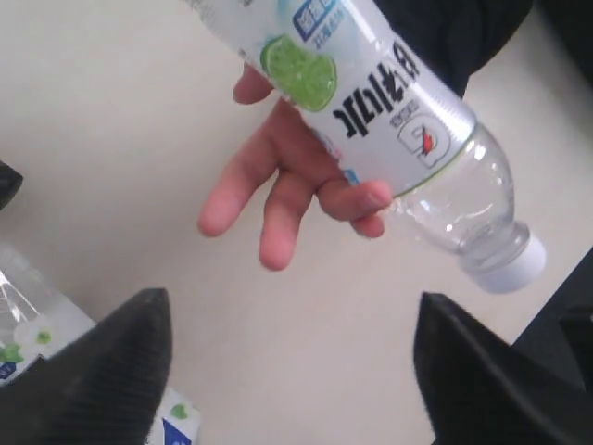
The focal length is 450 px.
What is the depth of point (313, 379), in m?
0.365
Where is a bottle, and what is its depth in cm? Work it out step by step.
Location: (392, 125)
Edges: (337, 161), (432, 73)
Span in pixels = √((432 - 337)² + (161 - 73)²) = 129 px
True span ≈ 4.9 cm
Distance = focal length · true span / span in pixels = 450 · 4.9 / 129 = 17.1 cm
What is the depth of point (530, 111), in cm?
48.2
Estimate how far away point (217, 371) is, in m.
0.336
